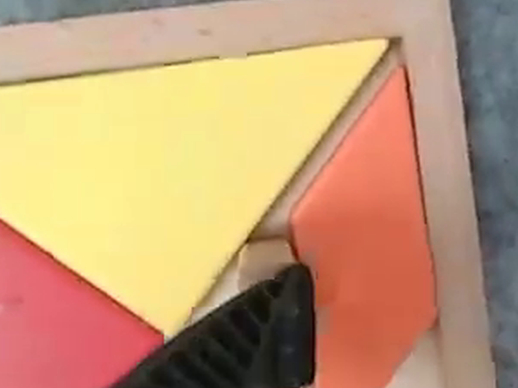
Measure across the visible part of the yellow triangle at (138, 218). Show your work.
True size ≈ 4.7 cm
Endpoints: (120, 72), (152, 325)
Size in pixels = √((152 − 120)² + (325 − 72)²) = 255 px
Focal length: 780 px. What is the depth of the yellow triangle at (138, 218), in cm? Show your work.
Distance = focal length × true size / size in pixels = 780 × 4.7 / 255 = 14.4 cm
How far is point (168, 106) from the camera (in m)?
0.145
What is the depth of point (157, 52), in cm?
14.5
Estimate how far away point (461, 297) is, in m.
0.159
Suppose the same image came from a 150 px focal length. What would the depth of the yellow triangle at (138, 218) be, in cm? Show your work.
Distance = focal length × true size / size in pixels = 150 × 4.7 / 255 = 2.8 cm
